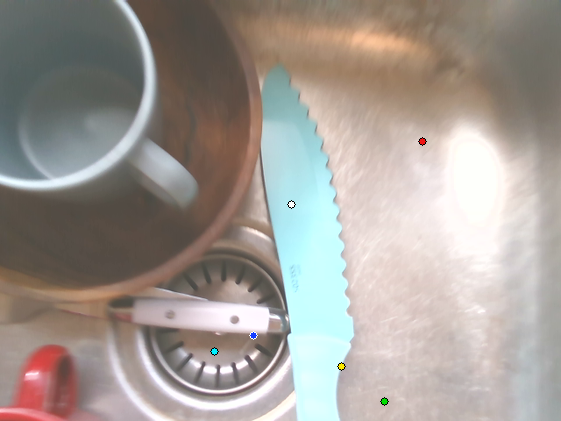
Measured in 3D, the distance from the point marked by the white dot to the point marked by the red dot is 8.5cm.
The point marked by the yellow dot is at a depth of 29.4cm.
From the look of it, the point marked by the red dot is 31.0cm from the camera.
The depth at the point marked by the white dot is 30.2cm.
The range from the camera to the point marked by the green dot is 29.4cm.
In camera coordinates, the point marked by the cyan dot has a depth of 29.9cm.
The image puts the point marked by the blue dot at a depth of 30.2cm.
